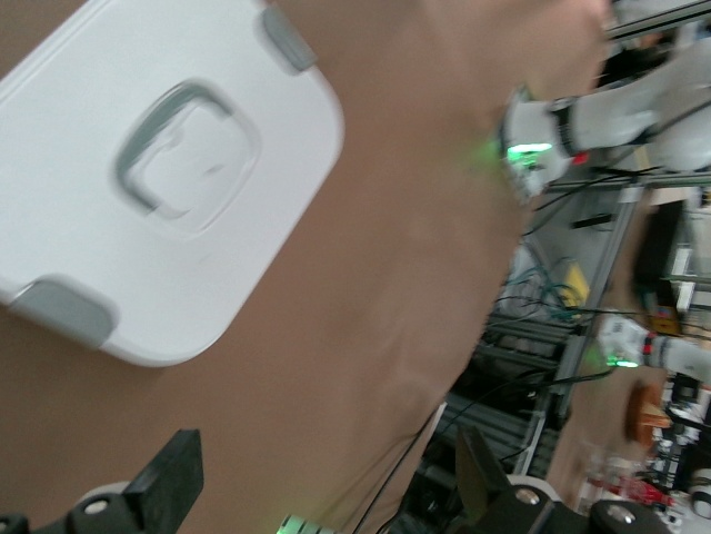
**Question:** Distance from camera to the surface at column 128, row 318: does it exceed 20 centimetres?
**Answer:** Yes.

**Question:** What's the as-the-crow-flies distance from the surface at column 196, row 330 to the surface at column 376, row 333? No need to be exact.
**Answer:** 42 centimetres.

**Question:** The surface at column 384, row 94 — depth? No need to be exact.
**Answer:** 73 centimetres.

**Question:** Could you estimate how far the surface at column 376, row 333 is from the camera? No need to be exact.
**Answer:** 76 centimetres.

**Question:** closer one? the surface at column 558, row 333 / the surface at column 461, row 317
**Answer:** The surface at column 461, row 317.

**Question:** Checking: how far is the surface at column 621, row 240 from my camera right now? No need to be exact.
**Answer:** 160 centimetres.

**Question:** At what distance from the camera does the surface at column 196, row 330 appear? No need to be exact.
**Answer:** 39 centimetres.

